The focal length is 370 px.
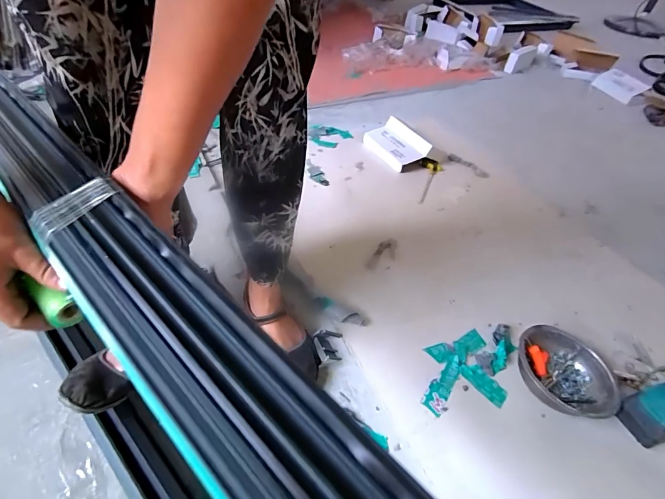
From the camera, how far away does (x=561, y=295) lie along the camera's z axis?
0.982 m

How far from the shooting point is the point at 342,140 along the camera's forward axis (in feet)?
4.380

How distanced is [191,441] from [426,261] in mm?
899

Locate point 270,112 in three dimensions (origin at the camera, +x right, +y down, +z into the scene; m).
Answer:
(-0.080, -0.173, 0.470)

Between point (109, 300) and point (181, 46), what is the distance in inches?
7.57

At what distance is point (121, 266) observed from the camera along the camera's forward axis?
266mm

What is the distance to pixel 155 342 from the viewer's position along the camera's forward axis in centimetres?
23.5

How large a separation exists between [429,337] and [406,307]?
89mm

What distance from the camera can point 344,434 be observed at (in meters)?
0.194

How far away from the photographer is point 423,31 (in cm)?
226.0

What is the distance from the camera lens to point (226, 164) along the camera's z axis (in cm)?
60.0

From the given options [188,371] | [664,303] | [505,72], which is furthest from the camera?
[505,72]

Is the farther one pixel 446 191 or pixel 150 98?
pixel 446 191

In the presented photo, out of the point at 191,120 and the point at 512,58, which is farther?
the point at 512,58

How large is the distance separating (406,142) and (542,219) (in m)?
0.471

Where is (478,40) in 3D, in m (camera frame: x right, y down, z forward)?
(0.750, -1.082, 2.004)

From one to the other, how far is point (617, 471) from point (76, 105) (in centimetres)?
97.7

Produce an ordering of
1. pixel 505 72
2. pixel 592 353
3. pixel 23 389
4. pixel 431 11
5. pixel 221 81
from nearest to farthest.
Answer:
1. pixel 221 81
2. pixel 23 389
3. pixel 592 353
4. pixel 505 72
5. pixel 431 11

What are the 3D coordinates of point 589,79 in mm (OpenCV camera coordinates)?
(1297, -862, 1997)

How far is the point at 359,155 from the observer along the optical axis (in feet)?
4.213

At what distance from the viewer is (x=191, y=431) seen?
20.4 cm

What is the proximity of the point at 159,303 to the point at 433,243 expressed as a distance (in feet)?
2.995

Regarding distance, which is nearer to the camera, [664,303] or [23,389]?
[23,389]
